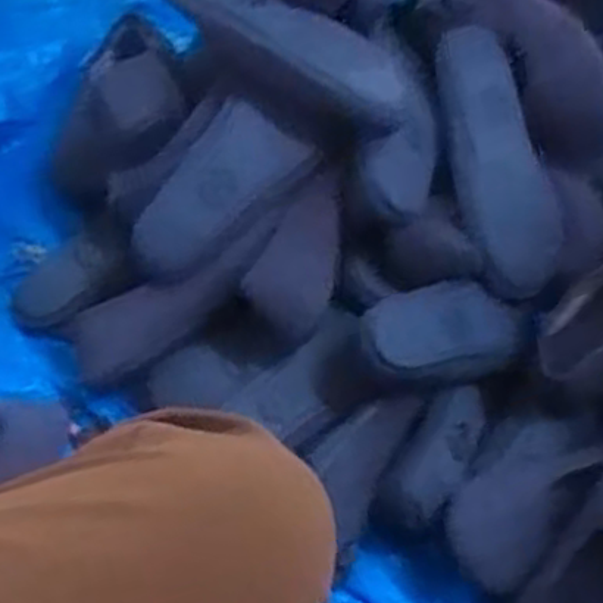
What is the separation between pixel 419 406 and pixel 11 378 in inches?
15.07

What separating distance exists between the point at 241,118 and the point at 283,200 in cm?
8.2

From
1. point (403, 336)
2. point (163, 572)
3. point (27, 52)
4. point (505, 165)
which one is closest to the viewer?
point (163, 572)

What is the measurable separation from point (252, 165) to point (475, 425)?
31.0cm

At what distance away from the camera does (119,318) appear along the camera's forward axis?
0.912 m

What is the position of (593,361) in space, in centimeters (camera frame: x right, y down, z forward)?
(26.0, 5.7, 93.1)

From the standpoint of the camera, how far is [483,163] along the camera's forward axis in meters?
0.941

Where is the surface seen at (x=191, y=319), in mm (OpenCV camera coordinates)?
(-101, 17, 908)

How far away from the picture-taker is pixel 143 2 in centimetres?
120.7

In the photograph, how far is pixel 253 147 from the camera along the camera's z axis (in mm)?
911

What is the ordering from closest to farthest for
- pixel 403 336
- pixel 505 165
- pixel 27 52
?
pixel 403 336 < pixel 505 165 < pixel 27 52

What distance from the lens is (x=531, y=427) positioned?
3.066ft

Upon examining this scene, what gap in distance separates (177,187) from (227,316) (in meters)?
0.127

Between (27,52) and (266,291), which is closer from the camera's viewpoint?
(266,291)

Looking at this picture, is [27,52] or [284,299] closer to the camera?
[284,299]

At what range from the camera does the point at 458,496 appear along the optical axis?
2.839ft

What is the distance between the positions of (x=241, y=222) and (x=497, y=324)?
0.245 metres

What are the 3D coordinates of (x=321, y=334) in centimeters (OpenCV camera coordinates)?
(1.7, 3.0, 89.3)

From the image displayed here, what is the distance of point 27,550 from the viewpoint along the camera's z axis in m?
0.373

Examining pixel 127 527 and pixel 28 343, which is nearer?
pixel 127 527

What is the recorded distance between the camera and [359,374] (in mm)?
890

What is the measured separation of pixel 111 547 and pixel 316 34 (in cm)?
66.4

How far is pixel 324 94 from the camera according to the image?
915 mm
